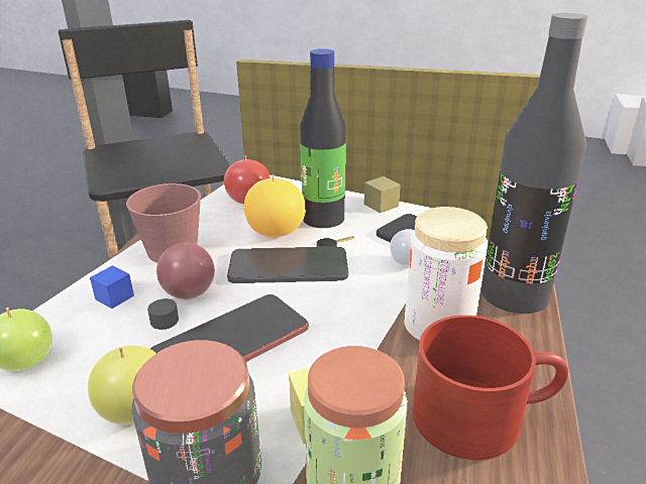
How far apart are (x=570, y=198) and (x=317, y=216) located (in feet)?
1.10

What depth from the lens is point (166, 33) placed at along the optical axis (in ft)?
6.30

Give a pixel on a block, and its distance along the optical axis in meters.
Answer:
(382, 195), 0.818 meters

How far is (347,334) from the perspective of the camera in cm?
60.1

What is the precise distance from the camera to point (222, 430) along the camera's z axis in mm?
383

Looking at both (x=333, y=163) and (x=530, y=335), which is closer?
(x=530, y=335)

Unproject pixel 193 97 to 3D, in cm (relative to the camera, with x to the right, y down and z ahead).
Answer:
(-46.0, -51.3, 204.4)

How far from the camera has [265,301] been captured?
0.64m

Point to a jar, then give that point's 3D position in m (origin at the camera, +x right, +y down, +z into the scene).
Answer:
[354,417], at (0.019, 0.105, 0.343)

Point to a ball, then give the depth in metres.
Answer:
(185, 270), 0.617 metres

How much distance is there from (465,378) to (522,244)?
152 mm

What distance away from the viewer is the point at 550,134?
534 mm

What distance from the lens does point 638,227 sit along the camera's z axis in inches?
95.30

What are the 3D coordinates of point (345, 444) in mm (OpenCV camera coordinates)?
(14, 124, 352)

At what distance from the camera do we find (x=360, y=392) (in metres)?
0.35

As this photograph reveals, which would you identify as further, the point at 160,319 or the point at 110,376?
the point at 160,319

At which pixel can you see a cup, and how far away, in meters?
(166,225), 0.682 meters

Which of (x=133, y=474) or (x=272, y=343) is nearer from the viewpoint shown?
(x=133, y=474)

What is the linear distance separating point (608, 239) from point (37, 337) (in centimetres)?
229.3

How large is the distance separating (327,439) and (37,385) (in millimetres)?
327

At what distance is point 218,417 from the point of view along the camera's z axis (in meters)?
0.38
